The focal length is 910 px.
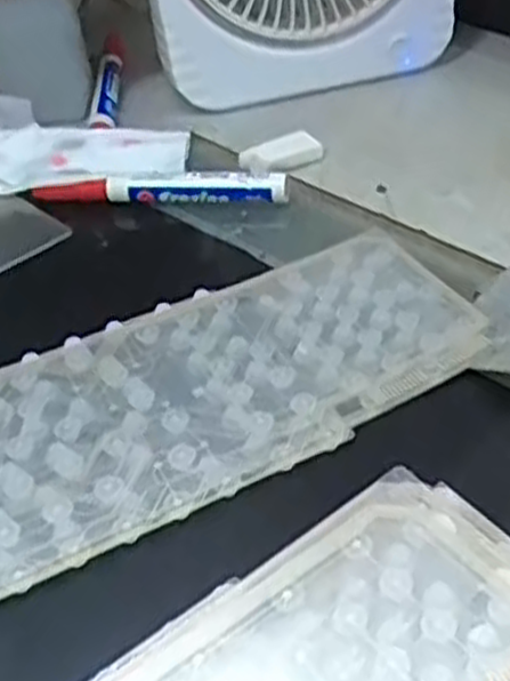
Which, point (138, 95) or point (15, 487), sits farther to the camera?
point (138, 95)

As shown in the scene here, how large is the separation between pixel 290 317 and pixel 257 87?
0.223 meters

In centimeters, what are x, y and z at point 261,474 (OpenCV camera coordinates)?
(0.3, 4.9, 34.1)

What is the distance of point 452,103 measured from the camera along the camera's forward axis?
56.8 centimetres

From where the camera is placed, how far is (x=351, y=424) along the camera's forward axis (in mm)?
358

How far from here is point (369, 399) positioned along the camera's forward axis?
36.7cm

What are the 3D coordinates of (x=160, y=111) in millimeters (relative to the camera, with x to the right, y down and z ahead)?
(-63, -153, 603)

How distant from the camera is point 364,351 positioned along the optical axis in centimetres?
38.7

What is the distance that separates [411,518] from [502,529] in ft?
0.108

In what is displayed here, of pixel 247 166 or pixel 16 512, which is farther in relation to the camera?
pixel 247 166

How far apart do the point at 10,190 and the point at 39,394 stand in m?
0.172

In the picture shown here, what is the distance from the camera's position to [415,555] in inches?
11.74

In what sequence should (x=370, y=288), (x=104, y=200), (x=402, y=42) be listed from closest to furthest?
(x=370, y=288) → (x=104, y=200) → (x=402, y=42)

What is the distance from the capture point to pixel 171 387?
1.250ft

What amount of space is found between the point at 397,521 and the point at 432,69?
1.262 ft

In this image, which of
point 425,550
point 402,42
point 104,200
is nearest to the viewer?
point 425,550

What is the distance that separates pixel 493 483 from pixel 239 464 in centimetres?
9.4

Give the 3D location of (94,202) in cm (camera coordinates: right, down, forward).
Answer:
(-9.0, -7.7, 51.2)

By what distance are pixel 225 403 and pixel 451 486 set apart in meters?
0.097

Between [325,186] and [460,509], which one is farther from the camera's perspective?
[325,186]

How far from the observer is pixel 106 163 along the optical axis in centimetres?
51.8

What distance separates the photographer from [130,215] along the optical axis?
51.2 cm

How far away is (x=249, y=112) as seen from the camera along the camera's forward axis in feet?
1.871
